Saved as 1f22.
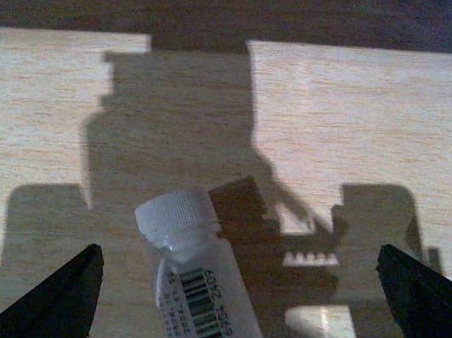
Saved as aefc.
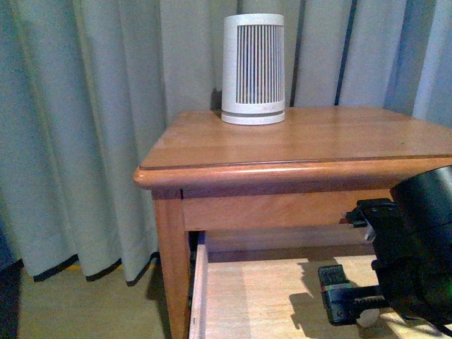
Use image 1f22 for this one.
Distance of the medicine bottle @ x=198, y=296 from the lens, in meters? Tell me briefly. Close to 0.095 meters.
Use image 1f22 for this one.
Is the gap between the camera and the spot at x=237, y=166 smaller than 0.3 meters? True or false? true
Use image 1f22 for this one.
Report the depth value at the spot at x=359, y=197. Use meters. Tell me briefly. Around 0.135 meters.
